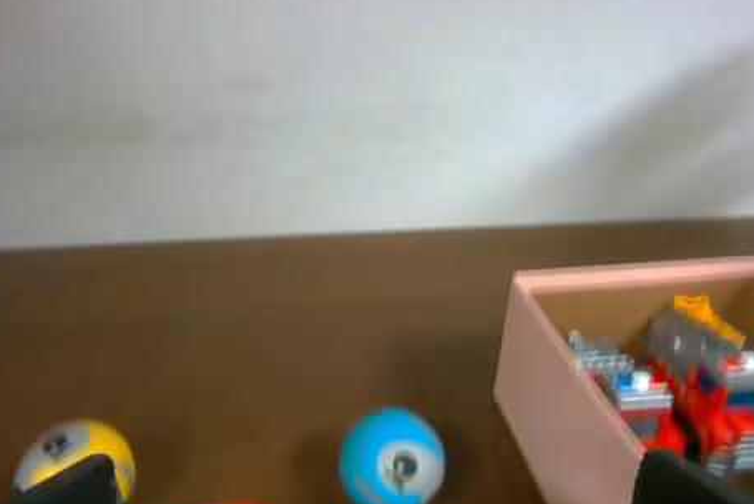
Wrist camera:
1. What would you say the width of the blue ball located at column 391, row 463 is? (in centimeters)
5.7 centimeters
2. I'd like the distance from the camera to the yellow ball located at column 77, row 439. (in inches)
About 11.1 inches from the camera.
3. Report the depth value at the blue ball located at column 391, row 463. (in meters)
I'd say 0.280 meters.
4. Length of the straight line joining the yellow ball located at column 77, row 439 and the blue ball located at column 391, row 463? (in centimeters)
16.5 centimeters or so.
